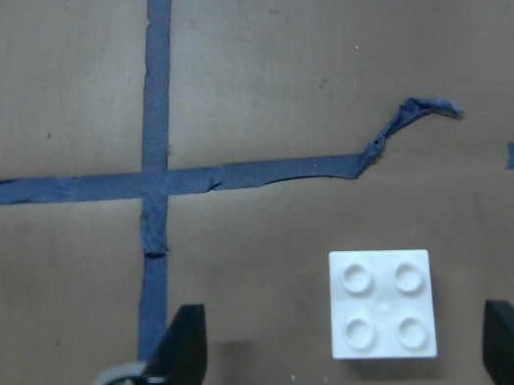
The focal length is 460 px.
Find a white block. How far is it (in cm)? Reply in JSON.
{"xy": [381, 298], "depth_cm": 14.4}
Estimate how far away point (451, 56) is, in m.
0.187
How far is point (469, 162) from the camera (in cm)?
17.4
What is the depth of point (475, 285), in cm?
16.2
